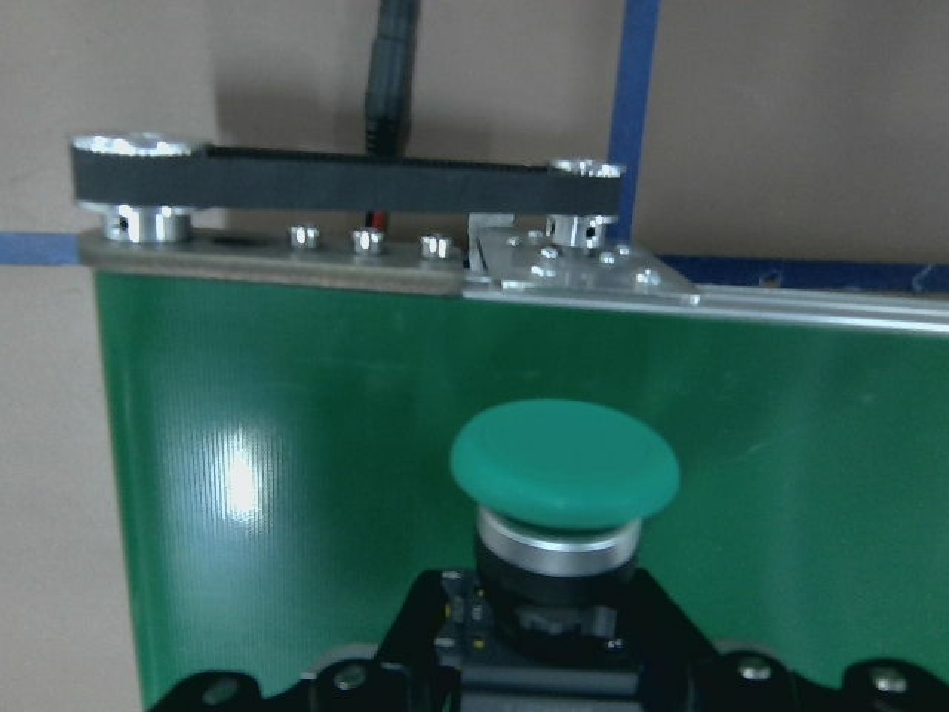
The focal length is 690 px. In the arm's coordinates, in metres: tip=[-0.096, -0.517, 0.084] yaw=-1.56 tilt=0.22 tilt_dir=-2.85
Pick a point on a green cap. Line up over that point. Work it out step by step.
Green cap: pixel (552, 463)
Going straight down, the gripper lands at: (524, 565)
Error right in the picture ≈ 0.001 m
Error up in the picture ≈ 0.048 m
Picture right, in the arm's axes = (cos(yaw), sin(yaw)) = (cos(-1.56), sin(-1.56)) = (0.011, -1.000)
Picture up, in the arm's axes = (-sin(yaw), cos(yaw)) = (1.000, 0.011)
Move = error right × picture right + error up × picture up = 0.001 × (0.011, -1.000) + 0.048 × (1.000, 0.011) = (0.048, 0.000) m
Target = tip + move = (-0.096, -0.517) + (0.048, 0.000) = (-0.048, -0.517) m
Length of the move = √(0.048² + 0.000²) = 0.048 m
Already lined up (within 0.02 m)? 0.048 ≥ 0.02, so no
